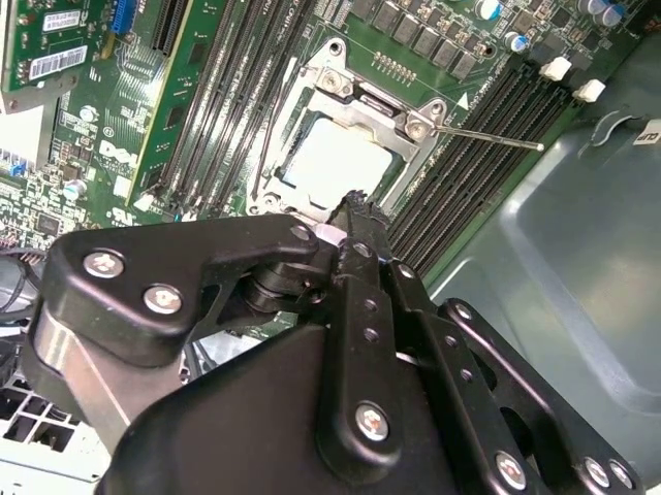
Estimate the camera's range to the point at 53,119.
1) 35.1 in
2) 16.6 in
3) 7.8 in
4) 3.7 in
3)
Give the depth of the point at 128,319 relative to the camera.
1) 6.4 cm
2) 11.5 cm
1)
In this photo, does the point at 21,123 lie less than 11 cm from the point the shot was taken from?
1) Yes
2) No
2)
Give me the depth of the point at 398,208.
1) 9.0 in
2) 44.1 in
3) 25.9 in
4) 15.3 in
1)
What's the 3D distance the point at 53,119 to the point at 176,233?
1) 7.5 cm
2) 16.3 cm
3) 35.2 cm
2)
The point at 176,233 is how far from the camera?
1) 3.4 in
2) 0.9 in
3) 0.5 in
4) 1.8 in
1)
